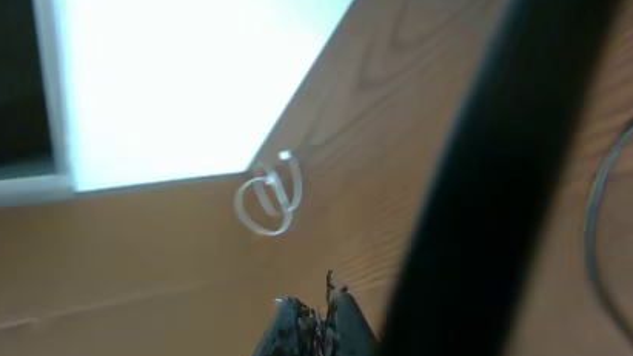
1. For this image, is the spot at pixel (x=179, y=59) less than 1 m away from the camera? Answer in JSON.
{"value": true}
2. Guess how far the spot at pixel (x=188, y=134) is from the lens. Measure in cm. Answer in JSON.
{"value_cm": 88.9}
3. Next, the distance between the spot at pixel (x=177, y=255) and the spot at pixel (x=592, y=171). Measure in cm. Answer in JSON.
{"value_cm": 80.1}
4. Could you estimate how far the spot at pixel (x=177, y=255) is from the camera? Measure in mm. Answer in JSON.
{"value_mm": 1001}
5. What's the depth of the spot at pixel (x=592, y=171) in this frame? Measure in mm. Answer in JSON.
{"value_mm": 389}
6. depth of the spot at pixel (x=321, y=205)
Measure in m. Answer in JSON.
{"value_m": 0.806}
